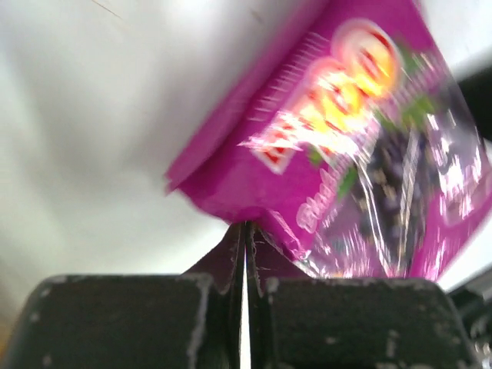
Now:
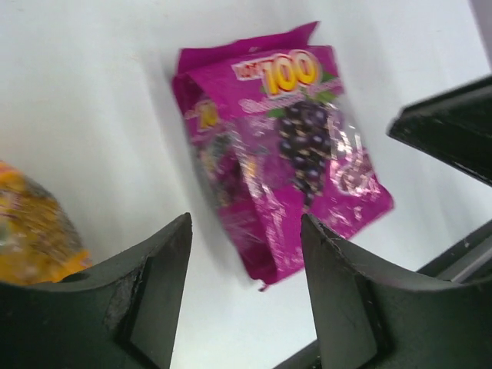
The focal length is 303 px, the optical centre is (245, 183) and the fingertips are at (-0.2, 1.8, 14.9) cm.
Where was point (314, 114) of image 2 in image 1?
[403, 153]
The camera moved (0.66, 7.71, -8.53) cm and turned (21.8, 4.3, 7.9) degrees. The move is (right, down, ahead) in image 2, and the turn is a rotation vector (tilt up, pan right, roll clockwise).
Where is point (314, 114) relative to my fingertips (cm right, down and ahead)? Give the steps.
Same point in image 1: (403, 153)
Lens distortion: small
Corrected for the turn = (403, 153) rotated by (-21.8, -4.3, -7.9) degrees = (381, 249)
Disparity in y = 249 - 114 = 135 px
Pixels from centre = 249 - 183 = 66 px
Depth = (focal length * move down - pixels from centre * move ahead) / disparity = (303 * 7.71 - 66 * (-8.53)) / 135 = (2336.13 - (-562.98)) / 135 = 2899.11 / 135 = 21.5 cm
Right of the camera = (x - centre x) * depth / focal length = (314 - 245) * 21.5 / 303 = 4.9 cm
Down from the camera = (y - centre y) * depth / focal length = (114 - 183) * 21.5 / 303 = -4.9 cm
From the fingertips = (right, down, depth) - fingertips = (4.9, -4.9, 21.5) - (-0.2, 1.8, 14.9) = (5.1, -6.7, 6.6) cm
If I closed now, would that point be between the fingertips? no
